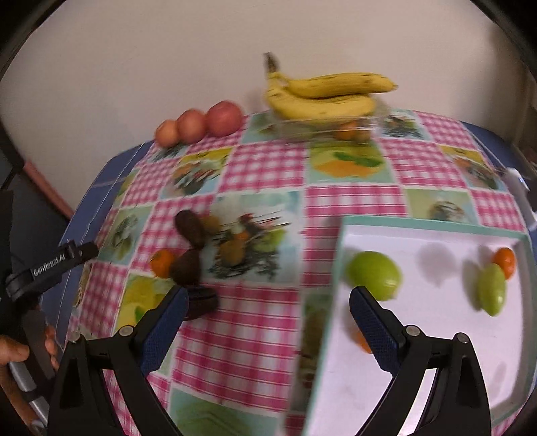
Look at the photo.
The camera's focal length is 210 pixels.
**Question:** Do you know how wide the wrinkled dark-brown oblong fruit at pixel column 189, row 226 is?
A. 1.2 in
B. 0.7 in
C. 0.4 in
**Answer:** A

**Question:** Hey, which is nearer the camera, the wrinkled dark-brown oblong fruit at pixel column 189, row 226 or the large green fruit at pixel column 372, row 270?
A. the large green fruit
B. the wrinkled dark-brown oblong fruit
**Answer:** A

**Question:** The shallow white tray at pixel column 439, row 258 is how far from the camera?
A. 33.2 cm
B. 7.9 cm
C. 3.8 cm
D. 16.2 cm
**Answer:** D

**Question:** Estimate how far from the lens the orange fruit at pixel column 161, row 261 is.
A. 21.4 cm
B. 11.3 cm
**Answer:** A

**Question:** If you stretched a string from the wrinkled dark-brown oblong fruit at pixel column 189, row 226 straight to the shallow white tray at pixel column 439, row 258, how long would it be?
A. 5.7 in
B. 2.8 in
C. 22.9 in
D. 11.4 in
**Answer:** D

